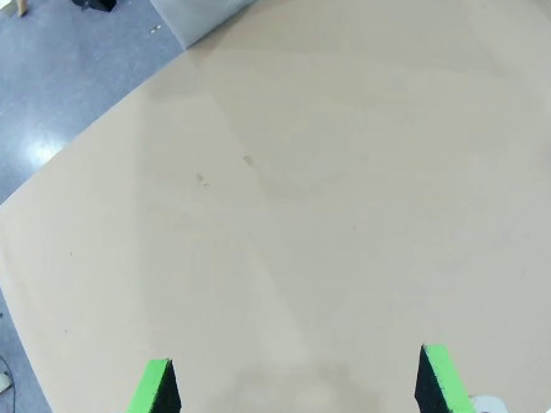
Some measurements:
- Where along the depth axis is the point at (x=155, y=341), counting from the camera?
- I'd say 45.5cm.
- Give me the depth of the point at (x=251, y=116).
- The point at (x=251, y=116) sits about 50.1cm away.
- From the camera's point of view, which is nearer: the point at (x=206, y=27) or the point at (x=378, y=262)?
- the point at (x=378, y=262)
